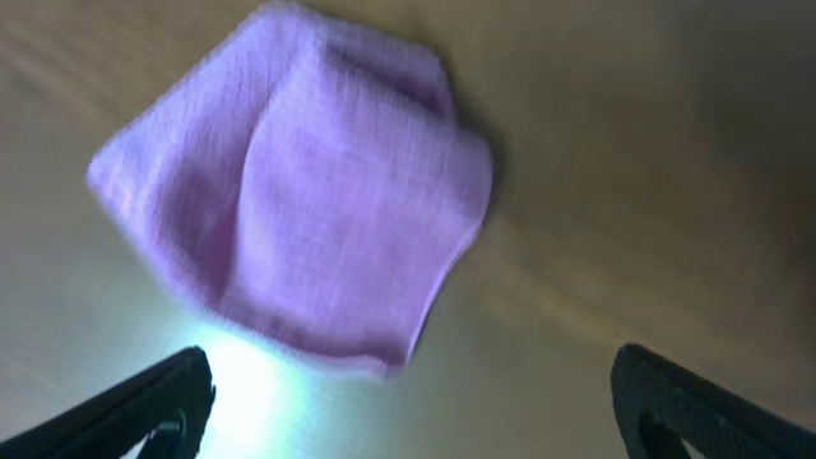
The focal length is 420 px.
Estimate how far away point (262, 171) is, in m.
0.233
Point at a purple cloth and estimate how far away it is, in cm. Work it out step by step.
Position in the image: (290, 185)
Opposite edges: (163, 97), (456, 257)
Apparent size = √((456 − 163)² + (257 − 97)²) = 334 px
Real size ≈ 18.6 cm
Distance from the camera = focal length × real size / apparent size = 420 × 18.6 / 334 = 23.4 cm
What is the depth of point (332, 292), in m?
0.249
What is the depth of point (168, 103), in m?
0.225
